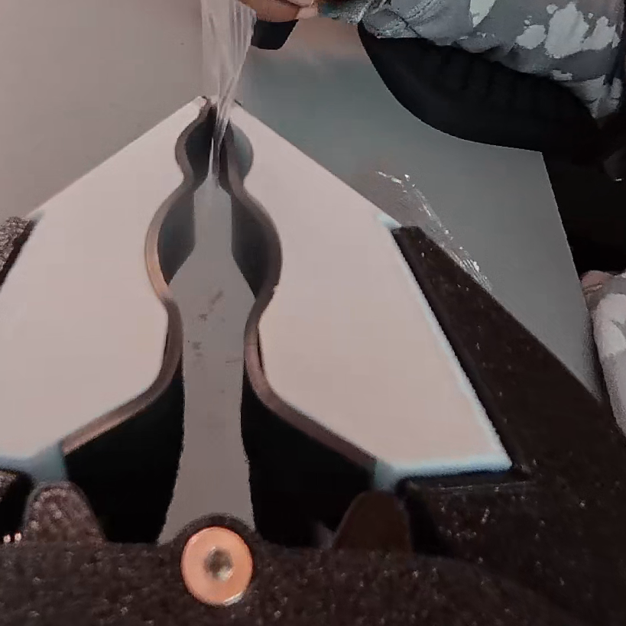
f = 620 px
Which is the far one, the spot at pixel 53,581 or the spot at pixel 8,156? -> the spot at pixel 8,156
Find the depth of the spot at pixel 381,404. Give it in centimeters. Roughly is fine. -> 8 cm
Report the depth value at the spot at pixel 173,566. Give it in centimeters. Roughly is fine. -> 6 cm
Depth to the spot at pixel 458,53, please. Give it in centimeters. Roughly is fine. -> 41 cm
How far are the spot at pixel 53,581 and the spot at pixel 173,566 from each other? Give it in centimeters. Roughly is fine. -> 1 cm
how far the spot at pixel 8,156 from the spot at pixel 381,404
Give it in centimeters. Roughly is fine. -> 20 cm
